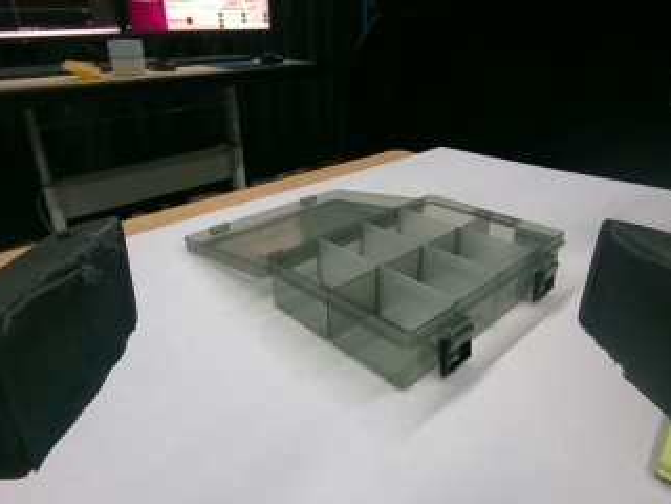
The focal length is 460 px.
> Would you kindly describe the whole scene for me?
An open, see-through grey organizer with dividers and black latches sits on a white-covered table between two dark gripper fingers. Behind it, in a dim area, there is a desk with lit screens, a pale cup-like container and a small yellow object. A bit of something yellow-green is also visible at the right edge.
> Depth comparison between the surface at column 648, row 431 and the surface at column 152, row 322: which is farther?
Between the surface at column 648, row 431 and the surface at column 152, row 322, the greater distance from the camera belongs to the surface at column 152, row 322.
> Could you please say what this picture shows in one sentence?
The picture shows an open, translucent grey plastic case with divided compartments resting on a white surface, with two dark gripper fingers at the sides.
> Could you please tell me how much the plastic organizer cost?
Sorry, I can't tell its price from the photo.
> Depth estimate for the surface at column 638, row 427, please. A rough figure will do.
Relative to the camera, the surface at column 638, row 427 sits at a depth of 237 millimetres.
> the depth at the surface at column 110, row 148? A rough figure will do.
The distance from the camera to the surface at column 110, row 148 is 2016 millimetres.
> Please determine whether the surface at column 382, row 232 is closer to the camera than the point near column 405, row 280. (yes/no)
no
